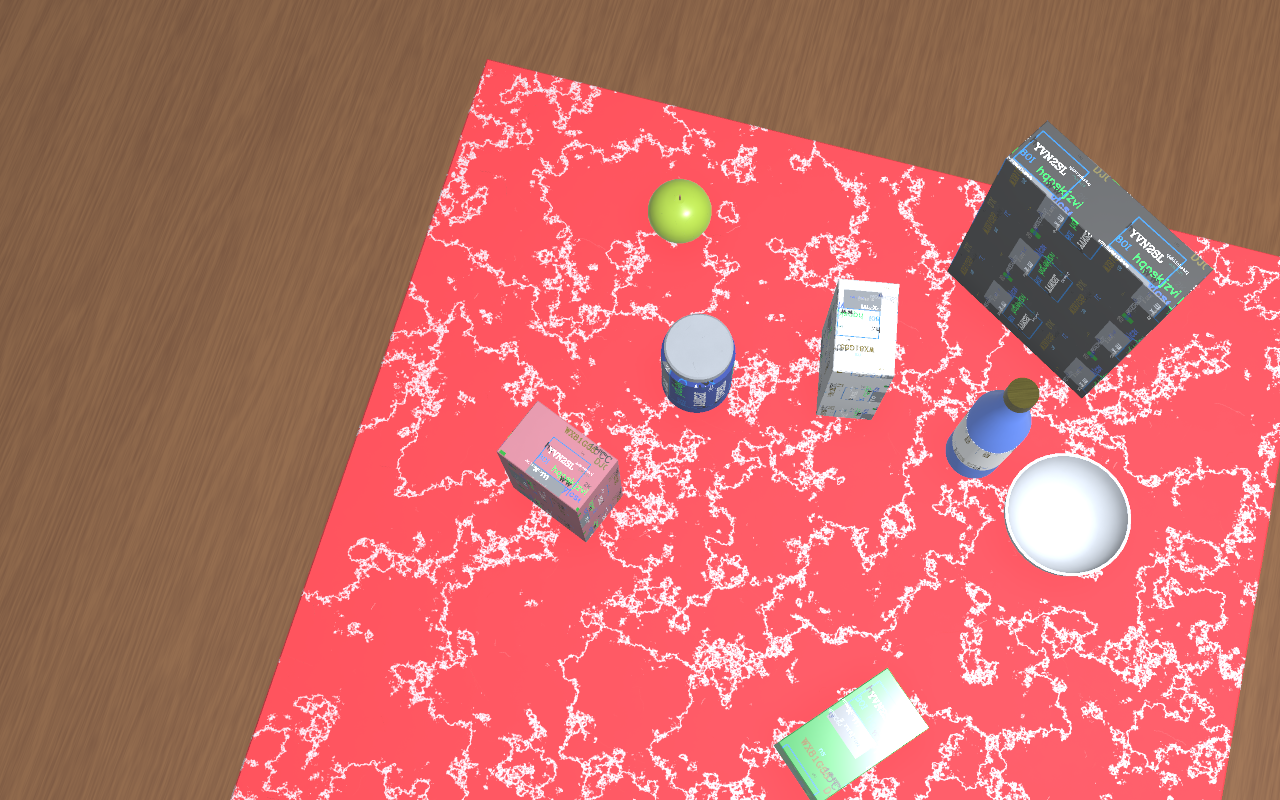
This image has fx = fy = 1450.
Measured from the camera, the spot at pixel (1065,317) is 1.48 meters away.
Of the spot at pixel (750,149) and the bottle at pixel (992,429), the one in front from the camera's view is the bottle at pixel (992,429).
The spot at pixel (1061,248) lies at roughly 1.39 meters from the camera.
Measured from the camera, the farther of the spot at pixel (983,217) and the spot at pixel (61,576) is the spot at pixel (61,576).
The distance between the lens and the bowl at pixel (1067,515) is 1.55 meters.
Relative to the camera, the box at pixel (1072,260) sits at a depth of 1.39 meters.
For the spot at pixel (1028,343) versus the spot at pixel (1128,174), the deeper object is the spot at pixel (1128,174).
